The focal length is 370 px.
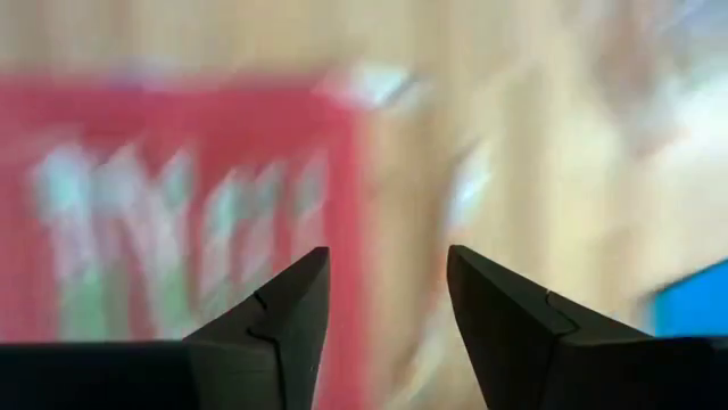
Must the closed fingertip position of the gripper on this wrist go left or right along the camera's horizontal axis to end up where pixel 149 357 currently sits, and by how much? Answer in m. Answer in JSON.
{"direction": "left", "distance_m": 0.031}

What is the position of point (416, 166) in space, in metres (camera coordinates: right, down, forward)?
(0.038, -0.025, 0.258)

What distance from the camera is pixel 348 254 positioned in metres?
0.254

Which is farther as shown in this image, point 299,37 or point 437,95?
point 437,95

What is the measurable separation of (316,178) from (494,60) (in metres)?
0.151

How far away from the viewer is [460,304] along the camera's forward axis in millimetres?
97

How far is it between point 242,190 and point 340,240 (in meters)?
0.072

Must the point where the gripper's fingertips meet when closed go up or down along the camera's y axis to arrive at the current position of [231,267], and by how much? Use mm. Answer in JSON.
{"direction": "down", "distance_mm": 22}

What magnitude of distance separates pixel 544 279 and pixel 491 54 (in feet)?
0.571

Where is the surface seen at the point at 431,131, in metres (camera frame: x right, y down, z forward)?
(0.049, -0.049, 0.258)

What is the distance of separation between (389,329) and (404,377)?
39 mm

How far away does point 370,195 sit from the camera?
254 millimetres

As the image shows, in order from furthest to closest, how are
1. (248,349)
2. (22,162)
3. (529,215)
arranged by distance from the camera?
(529,215) → (22,162) → (248,349)

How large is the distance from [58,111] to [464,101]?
0.252 meters

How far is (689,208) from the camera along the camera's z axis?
0.307m

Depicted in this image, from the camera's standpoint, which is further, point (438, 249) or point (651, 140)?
point (651, 140)

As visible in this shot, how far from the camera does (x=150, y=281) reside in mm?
224

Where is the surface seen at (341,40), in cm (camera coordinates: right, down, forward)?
(-1.3, -10.5, 24.1)

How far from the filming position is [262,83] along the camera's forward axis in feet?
0.760

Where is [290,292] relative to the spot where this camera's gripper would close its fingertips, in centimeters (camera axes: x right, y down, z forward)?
(-2.5, 0.0, -3.4)

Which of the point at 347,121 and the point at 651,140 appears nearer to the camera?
the point at 347,121

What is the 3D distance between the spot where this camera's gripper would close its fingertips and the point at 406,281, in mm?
162

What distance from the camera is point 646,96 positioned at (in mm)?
289

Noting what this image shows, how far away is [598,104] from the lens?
0.924 feet

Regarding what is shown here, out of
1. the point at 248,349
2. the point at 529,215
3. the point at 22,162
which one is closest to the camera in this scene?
the point at 248,349

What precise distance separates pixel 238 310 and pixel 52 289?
218 millimetres

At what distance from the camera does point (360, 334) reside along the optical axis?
26.1 centimetres
